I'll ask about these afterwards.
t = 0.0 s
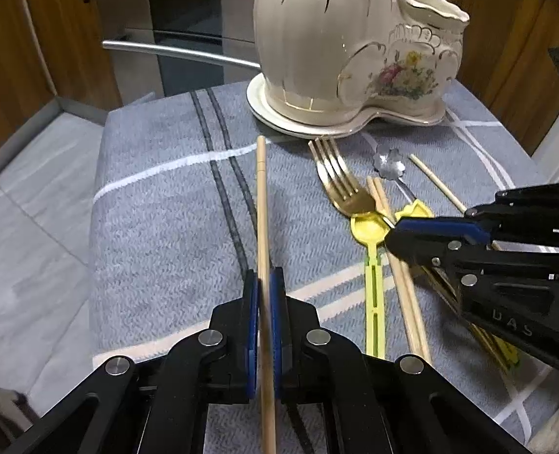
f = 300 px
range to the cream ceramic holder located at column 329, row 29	13.7 cm.
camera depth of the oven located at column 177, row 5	46.3 cm.
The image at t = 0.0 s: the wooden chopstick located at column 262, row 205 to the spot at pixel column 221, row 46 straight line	52.2 cm.
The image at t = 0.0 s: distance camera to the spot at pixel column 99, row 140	91.1 cm.
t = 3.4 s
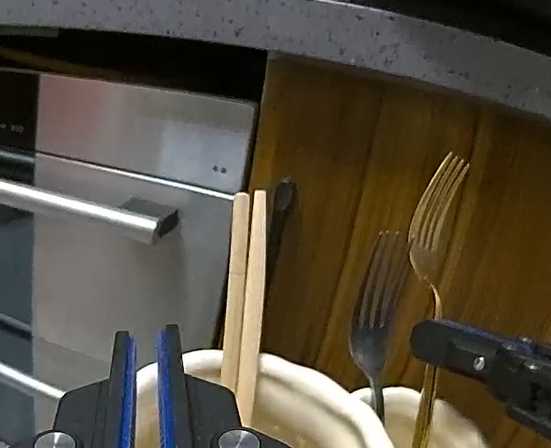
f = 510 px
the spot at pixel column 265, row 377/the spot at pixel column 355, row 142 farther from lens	The spot at pixel column 355, row 142.
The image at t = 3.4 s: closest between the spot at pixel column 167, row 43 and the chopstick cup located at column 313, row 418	The chopstick cup located at column 313, row 418.
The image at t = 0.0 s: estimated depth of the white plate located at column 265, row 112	20.8 cm.
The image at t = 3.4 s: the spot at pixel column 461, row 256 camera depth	39.5 cm.
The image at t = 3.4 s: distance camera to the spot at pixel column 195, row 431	8.6 cm.
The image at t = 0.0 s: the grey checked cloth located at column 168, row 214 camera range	18.0 cm.
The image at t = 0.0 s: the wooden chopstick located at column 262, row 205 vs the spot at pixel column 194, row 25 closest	The wooden chopstick located at column 262, row 205.
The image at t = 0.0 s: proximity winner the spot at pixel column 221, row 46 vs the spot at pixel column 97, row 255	The spot at pixel column 97, row 255.
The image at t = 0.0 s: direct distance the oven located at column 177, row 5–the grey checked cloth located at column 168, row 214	54.1 cm.
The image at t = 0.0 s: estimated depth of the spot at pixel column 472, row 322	10.2 cm.
